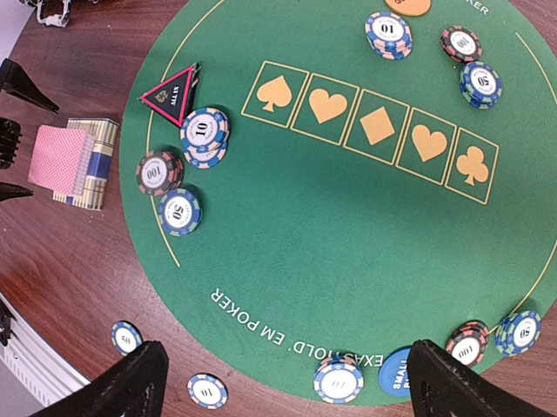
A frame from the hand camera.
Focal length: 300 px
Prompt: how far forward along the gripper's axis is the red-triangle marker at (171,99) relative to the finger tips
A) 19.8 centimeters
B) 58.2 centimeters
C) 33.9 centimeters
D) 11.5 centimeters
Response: A

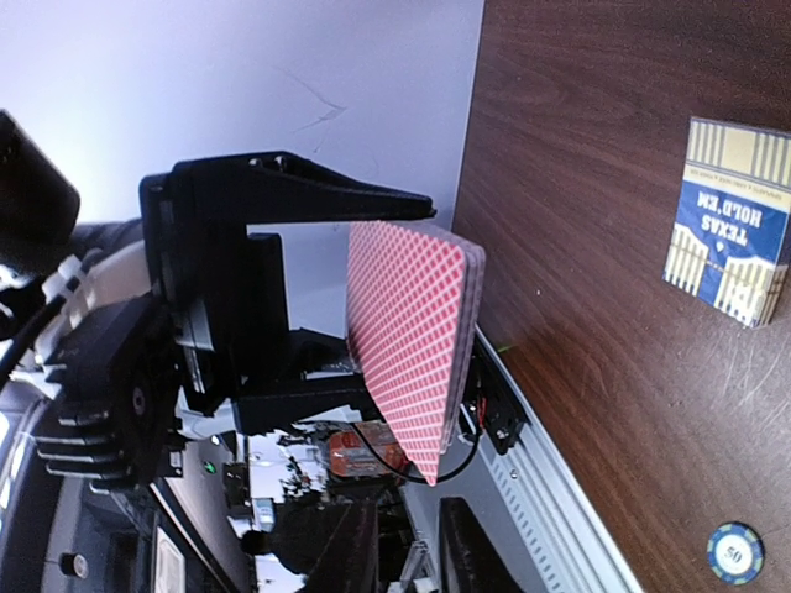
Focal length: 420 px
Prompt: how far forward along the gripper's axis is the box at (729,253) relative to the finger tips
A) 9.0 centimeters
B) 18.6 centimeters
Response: A

